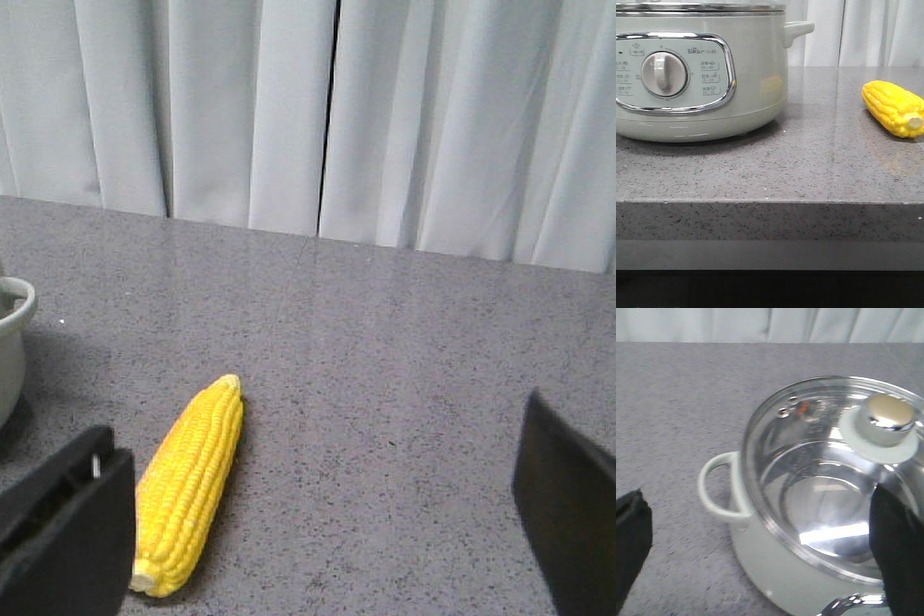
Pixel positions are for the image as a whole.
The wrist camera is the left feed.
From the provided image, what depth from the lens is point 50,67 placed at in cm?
74.2

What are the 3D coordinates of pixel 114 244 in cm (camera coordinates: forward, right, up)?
(74.1, -22.6, 7.4)

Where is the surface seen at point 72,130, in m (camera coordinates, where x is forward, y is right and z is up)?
(0.780, -0.290, 0.219)

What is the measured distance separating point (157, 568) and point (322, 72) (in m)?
0.538

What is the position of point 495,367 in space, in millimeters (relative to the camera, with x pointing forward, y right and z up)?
(581, 172, -55)

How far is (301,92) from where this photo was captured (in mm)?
705

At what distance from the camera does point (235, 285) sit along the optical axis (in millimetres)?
678

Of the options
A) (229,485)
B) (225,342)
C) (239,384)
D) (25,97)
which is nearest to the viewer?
(229,485)

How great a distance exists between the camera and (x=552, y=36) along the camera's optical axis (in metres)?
0.645

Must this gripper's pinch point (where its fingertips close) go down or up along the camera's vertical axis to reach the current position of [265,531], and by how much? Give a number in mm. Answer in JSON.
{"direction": "down", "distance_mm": 113}

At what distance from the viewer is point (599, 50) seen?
0.633 meters

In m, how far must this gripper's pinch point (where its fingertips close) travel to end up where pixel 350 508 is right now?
0.330

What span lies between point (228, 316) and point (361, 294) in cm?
15.0

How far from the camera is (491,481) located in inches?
18.09

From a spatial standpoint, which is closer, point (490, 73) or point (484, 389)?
point (484, 389)

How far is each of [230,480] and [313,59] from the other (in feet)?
1.520

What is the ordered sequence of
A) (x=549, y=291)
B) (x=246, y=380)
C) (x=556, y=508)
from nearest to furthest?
(x=556, y=508)
(x=246, y=380)
(x=549, y=291)

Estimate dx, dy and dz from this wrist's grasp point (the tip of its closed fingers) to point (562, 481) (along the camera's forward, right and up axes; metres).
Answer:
(-0.021, 0.035, 0.003)

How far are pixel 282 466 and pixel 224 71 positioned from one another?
47.4cm

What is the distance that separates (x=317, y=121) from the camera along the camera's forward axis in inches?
28.39

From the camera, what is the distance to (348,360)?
0.575 m

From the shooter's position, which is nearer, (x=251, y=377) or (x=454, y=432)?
(x=454, y=432)

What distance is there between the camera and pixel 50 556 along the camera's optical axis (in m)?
0.086

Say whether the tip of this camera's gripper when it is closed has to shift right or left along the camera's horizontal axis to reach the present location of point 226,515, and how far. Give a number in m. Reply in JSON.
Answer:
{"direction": "left", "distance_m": 0.056}

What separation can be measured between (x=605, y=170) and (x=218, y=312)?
0.450 m

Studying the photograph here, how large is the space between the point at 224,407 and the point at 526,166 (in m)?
0.471
